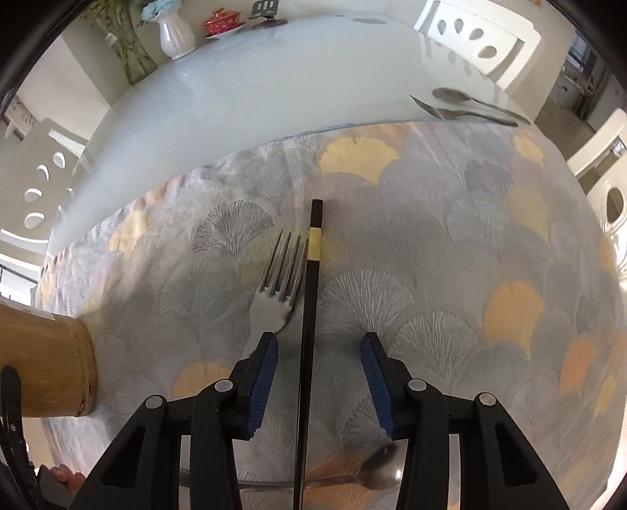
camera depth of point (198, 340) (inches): 5
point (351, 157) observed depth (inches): 6
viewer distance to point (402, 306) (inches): 5
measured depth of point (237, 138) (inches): 7
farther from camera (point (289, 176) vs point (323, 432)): point (289, 176)
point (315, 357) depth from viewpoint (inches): 5
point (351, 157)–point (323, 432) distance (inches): 7
